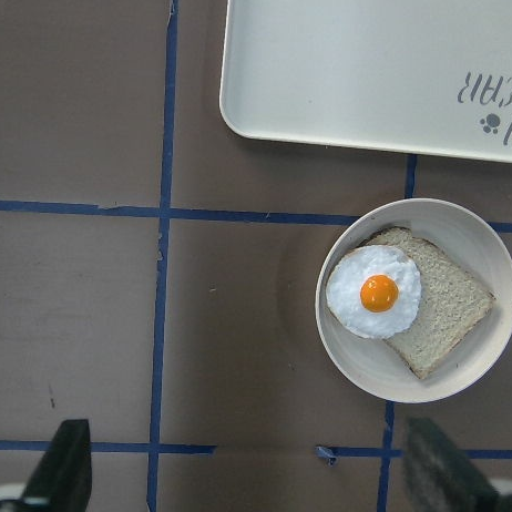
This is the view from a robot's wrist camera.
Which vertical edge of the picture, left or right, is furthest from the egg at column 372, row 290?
left
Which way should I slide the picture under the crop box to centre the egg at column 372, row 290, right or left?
left
